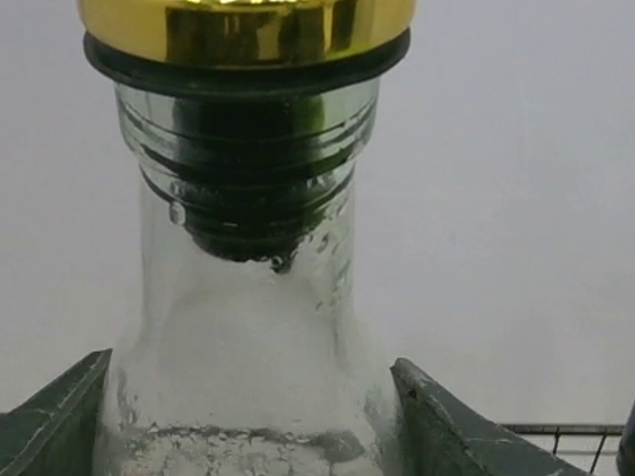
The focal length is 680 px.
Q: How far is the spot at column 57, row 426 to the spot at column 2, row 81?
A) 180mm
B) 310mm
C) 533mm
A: B) 310mm
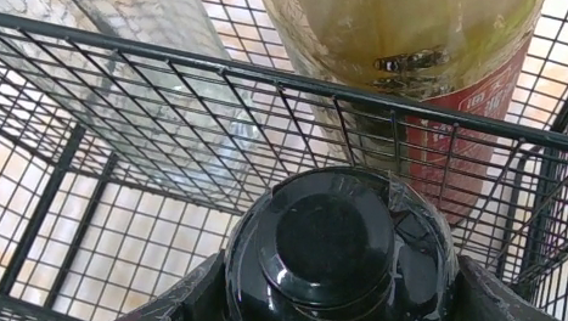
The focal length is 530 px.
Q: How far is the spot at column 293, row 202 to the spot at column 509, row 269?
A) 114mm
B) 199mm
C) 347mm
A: B) 199mm
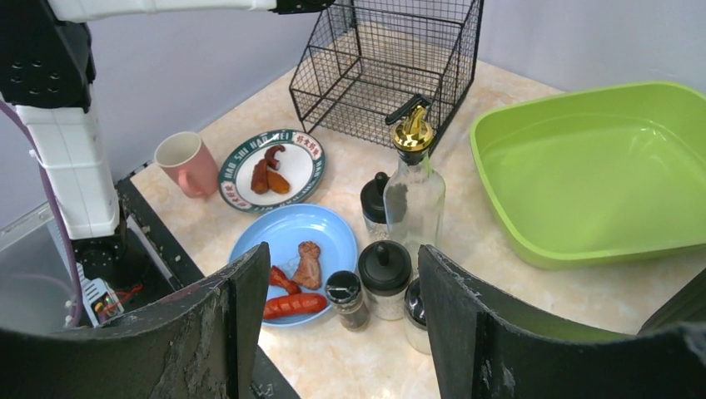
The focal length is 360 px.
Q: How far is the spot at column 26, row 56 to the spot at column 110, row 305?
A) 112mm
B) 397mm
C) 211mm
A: B) 397mm
